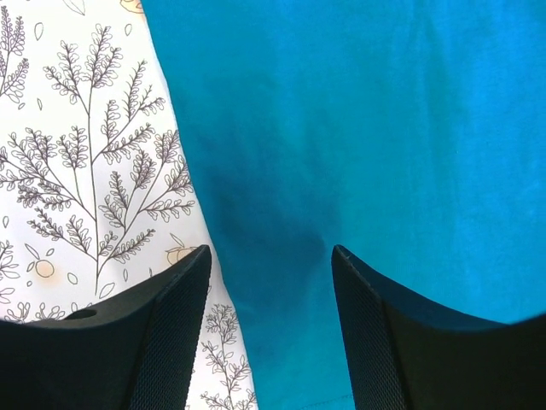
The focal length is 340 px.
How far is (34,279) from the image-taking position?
16.3 cm

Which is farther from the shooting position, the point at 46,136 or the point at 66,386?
the point at 46,136

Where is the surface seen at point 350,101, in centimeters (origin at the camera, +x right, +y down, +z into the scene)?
(3.3, -4.7, 14.5)

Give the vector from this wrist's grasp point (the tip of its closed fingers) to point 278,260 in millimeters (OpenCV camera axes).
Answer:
(4, 6, 13)

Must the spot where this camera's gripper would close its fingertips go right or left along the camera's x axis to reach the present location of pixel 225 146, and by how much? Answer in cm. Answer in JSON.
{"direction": "left", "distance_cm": 2.0}

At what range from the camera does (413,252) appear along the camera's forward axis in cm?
16.3

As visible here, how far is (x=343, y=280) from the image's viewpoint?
0.12 meters

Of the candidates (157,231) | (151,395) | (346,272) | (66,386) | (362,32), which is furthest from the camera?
(157,231)

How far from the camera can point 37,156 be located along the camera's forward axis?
0.489 feet

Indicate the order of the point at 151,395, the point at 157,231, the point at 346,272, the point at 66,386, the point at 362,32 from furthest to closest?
the point at 157,231 → the point at 362,32 → the point at 346,272 → the point at 151,395 → the point at 66,386

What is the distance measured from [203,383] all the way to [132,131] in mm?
134

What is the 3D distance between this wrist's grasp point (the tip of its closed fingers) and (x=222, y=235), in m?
0.03

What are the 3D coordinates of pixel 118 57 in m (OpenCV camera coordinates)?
(-0.066, -0.064, 0.140)

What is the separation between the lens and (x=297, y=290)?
167 mm

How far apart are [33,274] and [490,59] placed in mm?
232

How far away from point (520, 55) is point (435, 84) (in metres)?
0.04

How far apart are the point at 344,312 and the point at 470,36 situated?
0.12 meters

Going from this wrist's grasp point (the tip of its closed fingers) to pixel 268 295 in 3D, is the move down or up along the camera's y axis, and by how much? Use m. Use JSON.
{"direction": "down", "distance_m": 0.024}

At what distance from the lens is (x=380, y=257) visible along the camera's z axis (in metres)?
0.16

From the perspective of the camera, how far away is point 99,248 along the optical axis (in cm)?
16.0

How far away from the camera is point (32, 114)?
14.5cm

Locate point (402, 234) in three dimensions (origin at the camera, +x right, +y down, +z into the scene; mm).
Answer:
(62, 12, 160)

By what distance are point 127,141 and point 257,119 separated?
5.9 centimetres

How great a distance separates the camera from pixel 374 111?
0.15m

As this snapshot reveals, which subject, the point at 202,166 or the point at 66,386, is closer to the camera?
the point at 66,386

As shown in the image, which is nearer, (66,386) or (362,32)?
(66,386)

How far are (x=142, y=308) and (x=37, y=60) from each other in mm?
126
